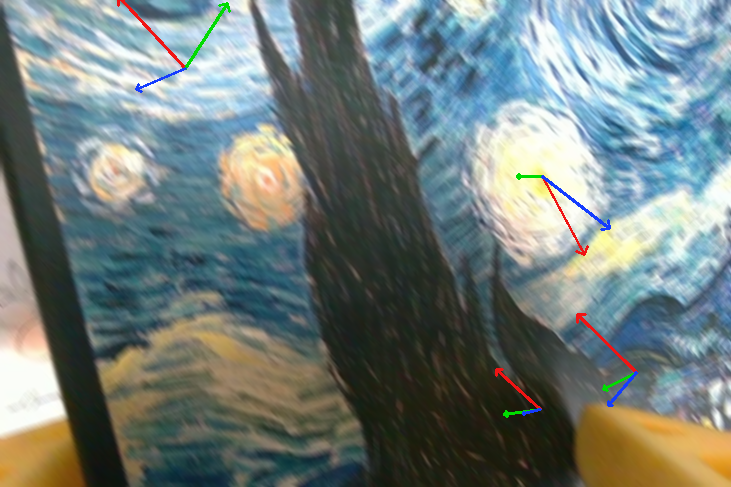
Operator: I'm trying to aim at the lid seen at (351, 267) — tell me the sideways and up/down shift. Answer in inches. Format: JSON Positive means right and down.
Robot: {"right_in": 0.0, "down_in": -1.3}
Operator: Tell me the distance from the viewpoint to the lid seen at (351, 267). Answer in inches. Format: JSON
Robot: {"result_in": 3.3}
